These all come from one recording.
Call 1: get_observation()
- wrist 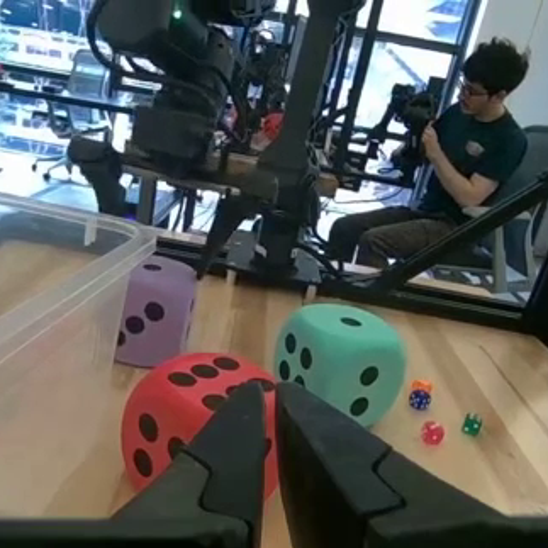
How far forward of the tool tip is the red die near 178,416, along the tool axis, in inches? 6.5 inches from the fingertips.
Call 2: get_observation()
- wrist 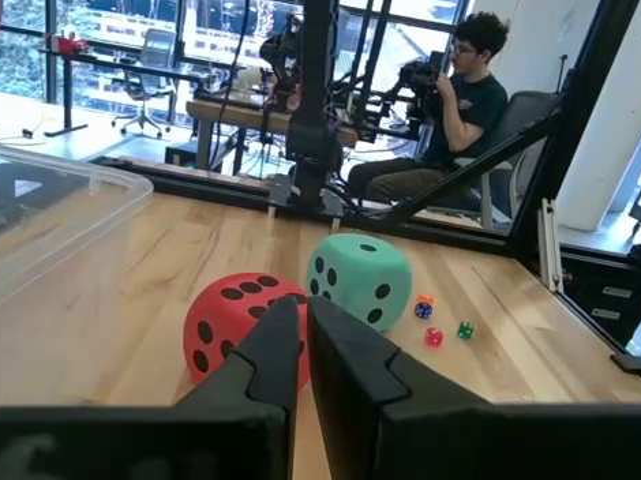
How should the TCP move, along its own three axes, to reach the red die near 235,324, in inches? It's 1.2 inches to the left, 3.9 inches down and 6.4 inches forward.
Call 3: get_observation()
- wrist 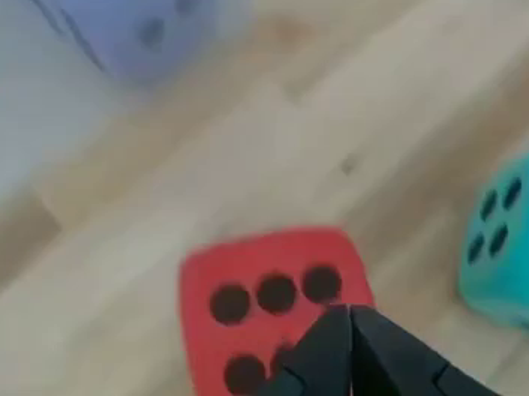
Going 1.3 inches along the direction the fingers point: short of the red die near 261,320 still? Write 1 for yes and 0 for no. 1
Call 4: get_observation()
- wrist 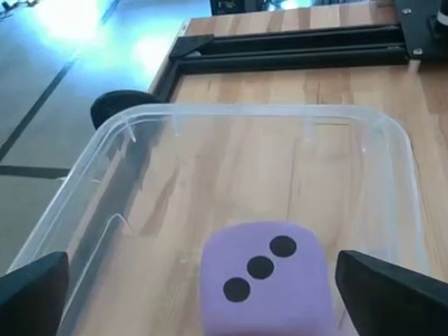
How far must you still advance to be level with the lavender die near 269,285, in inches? 3.7 inches from the fingertips.
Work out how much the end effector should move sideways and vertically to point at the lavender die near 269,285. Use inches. About 1.8 inches to the right and 2.6 inches down.
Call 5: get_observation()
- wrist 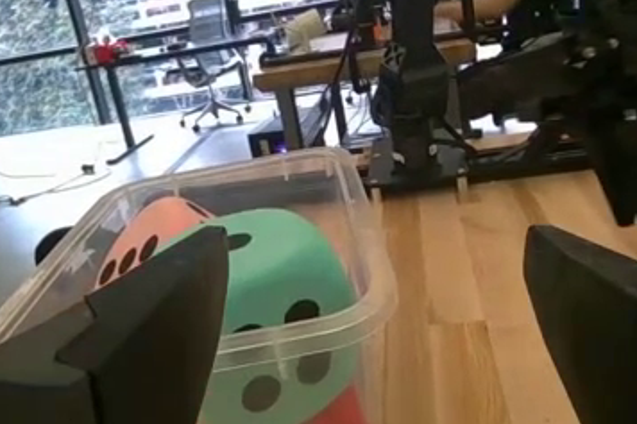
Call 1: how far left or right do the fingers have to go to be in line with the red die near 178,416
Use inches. 1.4 inches to the left.
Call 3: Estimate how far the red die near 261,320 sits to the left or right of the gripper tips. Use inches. Roughly 1.1 inches to the left.
